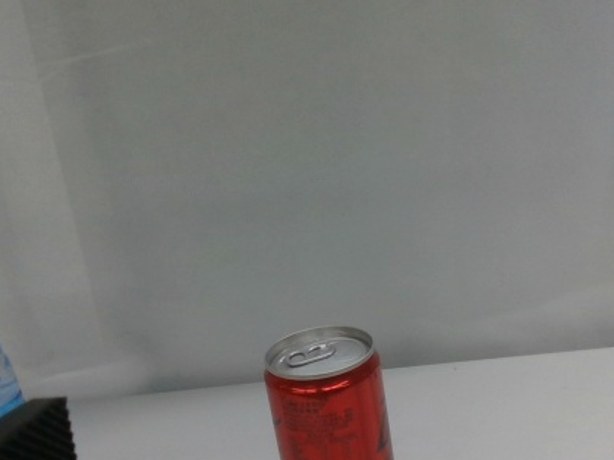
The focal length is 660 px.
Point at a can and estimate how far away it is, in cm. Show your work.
Location: (321, 361)
Endpoints: (276, 439), (387, 423)
Size in pixels = √((387 - 276)² + (439 - 423)²) = 112 px
Physical size ≈ 5.1 cm
Distance = focal length · physical size / size in pixels = 660 · 5.1 / 112 = 30.1 cm
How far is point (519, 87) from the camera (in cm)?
53.7
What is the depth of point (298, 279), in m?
0.603
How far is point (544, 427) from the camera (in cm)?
48.1
